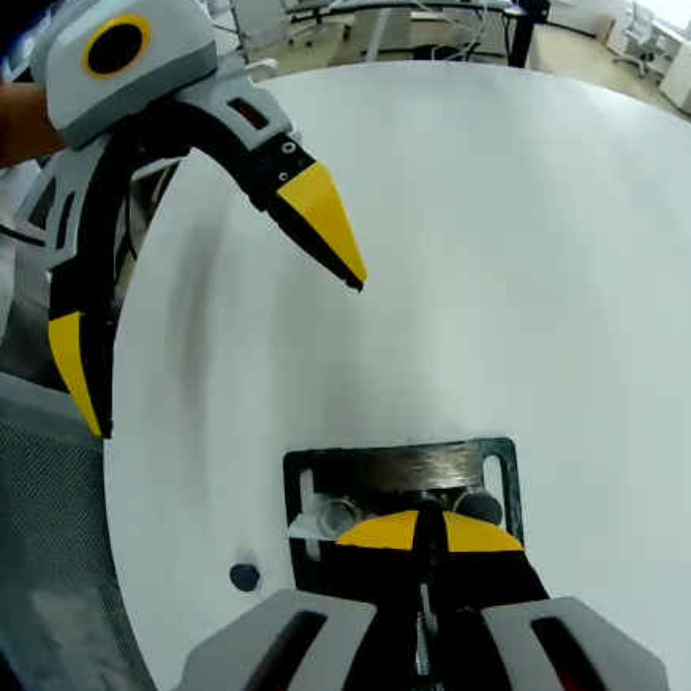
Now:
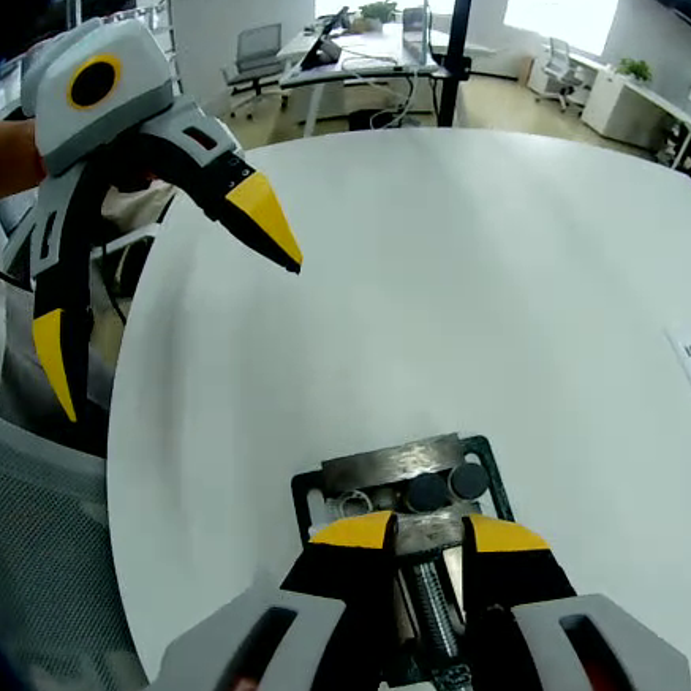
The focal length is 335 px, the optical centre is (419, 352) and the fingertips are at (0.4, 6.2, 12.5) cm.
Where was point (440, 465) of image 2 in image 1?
[451, 483]
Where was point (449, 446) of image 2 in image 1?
[467, 458]
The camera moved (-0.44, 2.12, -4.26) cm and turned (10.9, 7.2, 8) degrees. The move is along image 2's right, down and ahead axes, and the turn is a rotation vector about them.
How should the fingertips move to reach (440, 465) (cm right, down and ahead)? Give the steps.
In image 1: (451, 483)
Lens distortion: small
With the camera's turn undone = (451, 483) rotated by (-10.9, -7.2, -8) degrees = (434, 558)
Parallax in y = 558 - 465 = 93 px
Pixels from centre = 558 - 352 = 206 px
Depth = (focal length · move down - pixels from centre · move ahead) / parallax = (335 · 2.12 - 206 · (-4.26)) / 93 = (710.2 - (-877.56)) / 93 = 1587.76 / 93 = 17.1 cm
Right of the camera ≈ 1.1 cm
Down from the camera ≈ 6.0 cm
From the fingertips = (right, down, depth) - fingertips = (1.1, 6.0, 17.1) - (0.4, 6.2, 12.5) = (0.7, -0.2, 4.6) cm
Between the fingers? no
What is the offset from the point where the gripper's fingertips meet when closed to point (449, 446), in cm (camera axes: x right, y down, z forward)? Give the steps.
In image 1: (467, 458)
Lens distortion: small
With the camera's turn undone = (467, 458) rotated by (-10.9, -7.2, -8) degrees = (447, 526)
Parallax in y = 526 - 446 = 80 px
Pixels from centre = 526 - 352 = 174 px
Depth = (focal length · move down - pixels from centre · move ahead) / parallax = (335 · 2.12 - 174 · (-4.26)) / 80 = (710.2 - (-741.24)) / 80 = 1451.44 / 80 = 18.1 cm
Right of the camera = (x - centre x) · depth / focal length = (449 - 419) · 18.1 / 335 = 1.6 cm
Down from the camera = (y - centre y) · depth / focal length = (446 - 352) · 18.1 / 335 = 5.1 cm
From the fingertips = (right, down, depth) - fingertips = (1.6, 5.1, 18.1) - (0.4, 6.2, 12.5) = (1.2, -1.1, 5.6) cm
Between the fingers? no
